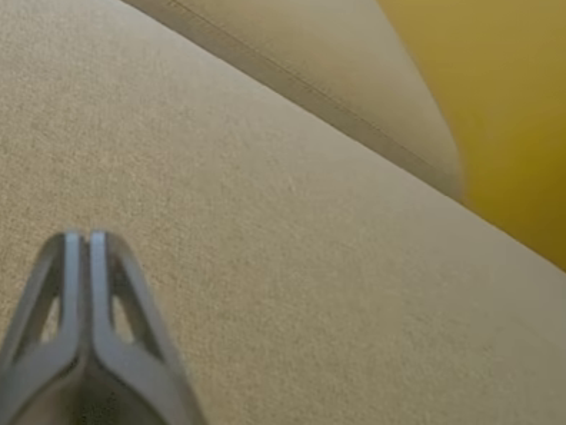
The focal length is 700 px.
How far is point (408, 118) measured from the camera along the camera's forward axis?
0.827 meters

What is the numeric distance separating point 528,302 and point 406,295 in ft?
0.502

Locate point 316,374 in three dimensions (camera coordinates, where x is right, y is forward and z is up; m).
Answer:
(0.012, 0.293, -0.064)

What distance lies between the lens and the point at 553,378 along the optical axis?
446 millimetres

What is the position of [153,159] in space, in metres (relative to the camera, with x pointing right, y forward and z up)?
(-0.058, 0.315, 0.024)

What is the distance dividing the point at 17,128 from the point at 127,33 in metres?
0.165

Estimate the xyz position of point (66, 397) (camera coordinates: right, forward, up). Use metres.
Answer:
(-0.022, 0.072, -0.020)

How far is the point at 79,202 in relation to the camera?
0.849 feet

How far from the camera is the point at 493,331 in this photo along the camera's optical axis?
43.6 centimetres

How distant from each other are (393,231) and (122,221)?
0.697 ft

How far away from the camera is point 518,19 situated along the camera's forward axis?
1016 mm

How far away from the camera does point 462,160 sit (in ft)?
3.104

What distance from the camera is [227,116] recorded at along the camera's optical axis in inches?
16.01

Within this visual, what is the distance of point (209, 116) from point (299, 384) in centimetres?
16.6

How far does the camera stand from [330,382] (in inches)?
11.64

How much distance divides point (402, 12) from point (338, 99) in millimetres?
548

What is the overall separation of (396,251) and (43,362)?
0.359 m

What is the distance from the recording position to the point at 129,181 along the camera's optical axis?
291 mm
